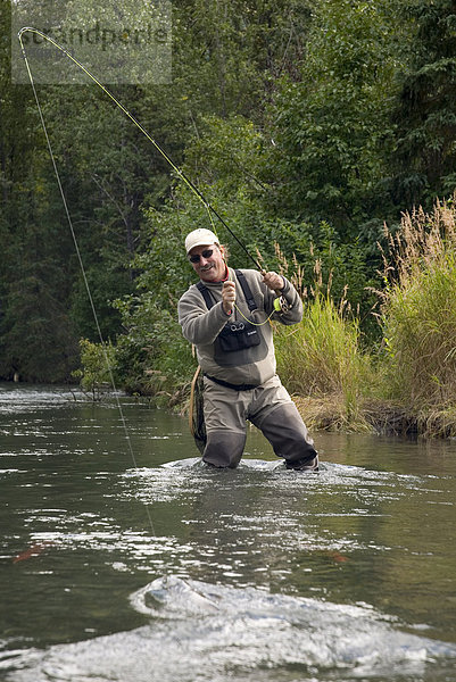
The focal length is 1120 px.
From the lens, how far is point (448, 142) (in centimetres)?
1803

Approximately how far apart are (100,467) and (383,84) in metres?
14.6

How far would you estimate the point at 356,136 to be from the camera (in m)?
19.6

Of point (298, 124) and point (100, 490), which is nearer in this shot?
point (100, 490)

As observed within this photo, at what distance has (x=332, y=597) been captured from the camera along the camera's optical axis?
3674 millimetres

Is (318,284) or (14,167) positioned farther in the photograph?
(14,167)

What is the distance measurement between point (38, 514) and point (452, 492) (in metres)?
2.43

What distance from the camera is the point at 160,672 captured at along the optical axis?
2.88 m

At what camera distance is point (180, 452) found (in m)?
9.16

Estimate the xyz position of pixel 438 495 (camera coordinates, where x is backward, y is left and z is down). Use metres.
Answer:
(-6.40, -1.21, 0.88)

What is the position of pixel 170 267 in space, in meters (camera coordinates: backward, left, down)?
(-18.61, 0.97, -1.22)

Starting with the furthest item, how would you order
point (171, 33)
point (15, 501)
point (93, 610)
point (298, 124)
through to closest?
point (171, 33) → point (298, 124) → point (15, 501) → point (93, 610)

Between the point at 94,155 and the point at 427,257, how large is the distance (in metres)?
31.2

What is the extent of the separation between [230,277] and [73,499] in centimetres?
189

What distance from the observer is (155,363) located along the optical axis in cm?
1936

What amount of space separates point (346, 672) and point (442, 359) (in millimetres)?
7720

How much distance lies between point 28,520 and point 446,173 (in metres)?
14.1

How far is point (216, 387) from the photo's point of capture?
7.36m

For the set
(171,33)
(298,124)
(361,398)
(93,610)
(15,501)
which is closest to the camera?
(93,610)

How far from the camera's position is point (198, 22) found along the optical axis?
39.4 metres

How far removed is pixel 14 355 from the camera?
4081 centimetres

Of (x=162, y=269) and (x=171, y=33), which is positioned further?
(x=171, y=33)

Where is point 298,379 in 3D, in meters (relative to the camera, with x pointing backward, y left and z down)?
(-12.02, -0.76, 0.41)
